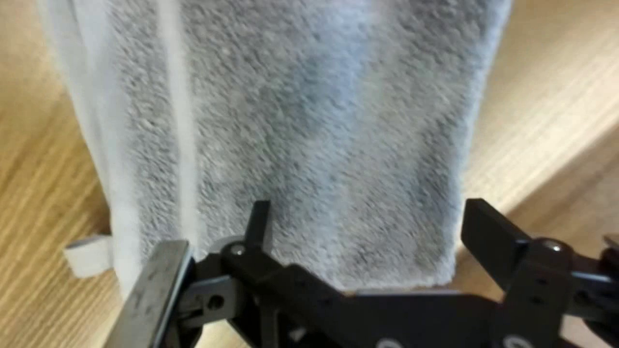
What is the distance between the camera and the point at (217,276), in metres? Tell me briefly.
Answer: I'd estimate 0.110 m.
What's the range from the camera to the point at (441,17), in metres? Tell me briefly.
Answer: Somewhere near 0.159 m.
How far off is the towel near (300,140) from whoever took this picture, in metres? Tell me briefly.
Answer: Estimated at 0.178 m.
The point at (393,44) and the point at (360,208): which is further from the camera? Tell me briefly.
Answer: That would be the point at (360,208).
